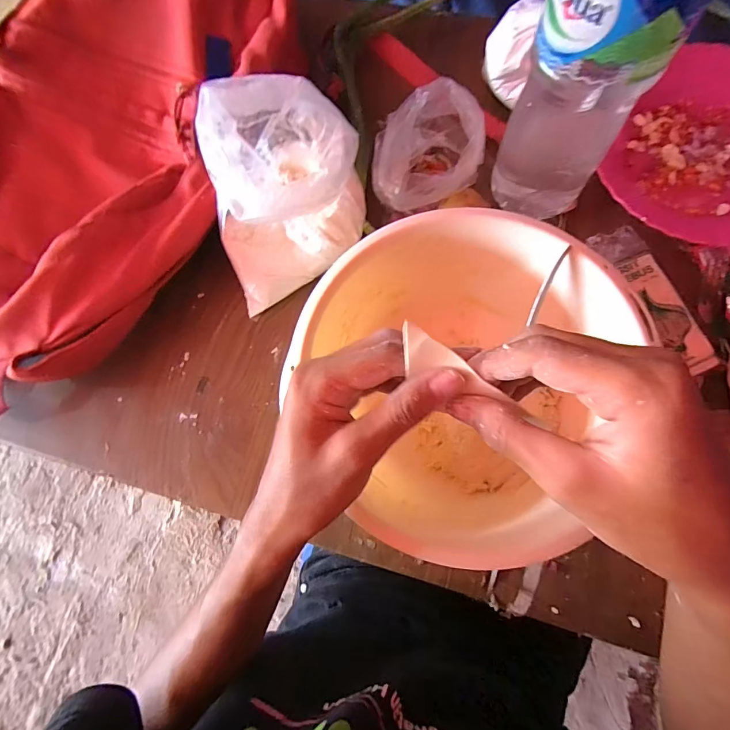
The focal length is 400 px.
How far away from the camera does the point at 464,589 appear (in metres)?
0.33

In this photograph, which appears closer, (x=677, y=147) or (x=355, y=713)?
(x=355, y=713)

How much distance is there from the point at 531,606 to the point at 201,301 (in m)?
0.41

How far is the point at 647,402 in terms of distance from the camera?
0.464 ft

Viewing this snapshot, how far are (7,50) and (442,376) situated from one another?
22.18 inches

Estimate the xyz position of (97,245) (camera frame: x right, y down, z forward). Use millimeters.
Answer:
(-230, -103, 346)

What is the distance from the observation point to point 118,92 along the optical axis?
1.417 ft

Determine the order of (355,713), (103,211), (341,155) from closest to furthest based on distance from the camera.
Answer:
1. (355,713)
2. (341,155)
3. (103,211)

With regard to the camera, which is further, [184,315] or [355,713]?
[184,315]

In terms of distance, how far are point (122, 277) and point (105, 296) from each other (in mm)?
22

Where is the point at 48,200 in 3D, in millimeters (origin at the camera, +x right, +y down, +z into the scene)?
(-332, -172, 420)

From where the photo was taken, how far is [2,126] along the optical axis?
16.49 inches

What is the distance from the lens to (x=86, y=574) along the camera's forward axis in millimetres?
1082

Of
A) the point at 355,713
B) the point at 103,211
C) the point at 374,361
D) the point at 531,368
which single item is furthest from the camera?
the point at 103,211

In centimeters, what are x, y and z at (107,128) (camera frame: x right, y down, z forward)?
(-27.7, -25.6, 43.3)

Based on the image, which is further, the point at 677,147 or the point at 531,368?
the point at 677,147

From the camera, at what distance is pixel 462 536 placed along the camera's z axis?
0.870ft

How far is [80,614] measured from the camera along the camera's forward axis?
1.06 metres

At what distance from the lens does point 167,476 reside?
372mm

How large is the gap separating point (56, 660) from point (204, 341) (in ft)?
3.94

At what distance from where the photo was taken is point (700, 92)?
0.42 meters

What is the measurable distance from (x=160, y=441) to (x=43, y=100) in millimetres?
382

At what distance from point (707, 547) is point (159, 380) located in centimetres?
41.4
